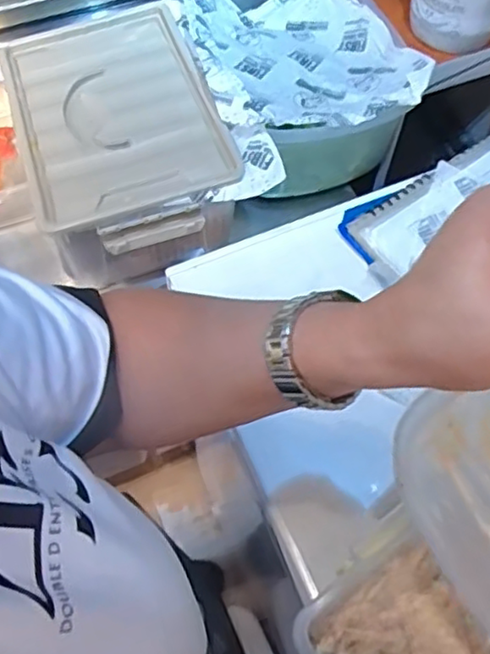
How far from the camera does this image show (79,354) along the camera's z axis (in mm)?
328

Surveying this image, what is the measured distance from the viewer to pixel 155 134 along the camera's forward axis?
0.67 m

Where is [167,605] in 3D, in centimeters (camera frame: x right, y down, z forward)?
(-3.2, 11.1, 27.7)

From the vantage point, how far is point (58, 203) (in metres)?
0.62

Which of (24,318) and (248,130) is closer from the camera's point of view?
(24,318)

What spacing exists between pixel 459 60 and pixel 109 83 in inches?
17.55

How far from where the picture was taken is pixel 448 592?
51.2cm

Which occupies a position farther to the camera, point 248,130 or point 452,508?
point 248,130

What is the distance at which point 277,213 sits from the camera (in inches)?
32.30

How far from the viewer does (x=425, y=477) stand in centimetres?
35.3

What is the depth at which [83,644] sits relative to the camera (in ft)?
0.78

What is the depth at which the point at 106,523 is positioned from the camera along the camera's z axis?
272 mm

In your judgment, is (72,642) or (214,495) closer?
(72,642)

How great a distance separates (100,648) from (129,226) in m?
0.45

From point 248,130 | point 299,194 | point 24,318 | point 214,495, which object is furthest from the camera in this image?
point 214,495

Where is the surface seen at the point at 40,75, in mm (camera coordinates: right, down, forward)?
(-245, -299, 708)

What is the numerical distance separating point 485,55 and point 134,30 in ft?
1.48

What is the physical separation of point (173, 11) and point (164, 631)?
0.71 metres

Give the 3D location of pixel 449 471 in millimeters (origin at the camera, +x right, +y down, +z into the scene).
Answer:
(111, 76, 364)

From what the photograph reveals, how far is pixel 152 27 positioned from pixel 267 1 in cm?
22.0

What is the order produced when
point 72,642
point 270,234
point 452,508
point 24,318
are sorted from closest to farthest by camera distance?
point 72,642, point 24,318, point 452,508, point 270,234

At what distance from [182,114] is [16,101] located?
196 mm

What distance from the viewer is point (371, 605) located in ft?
1.69
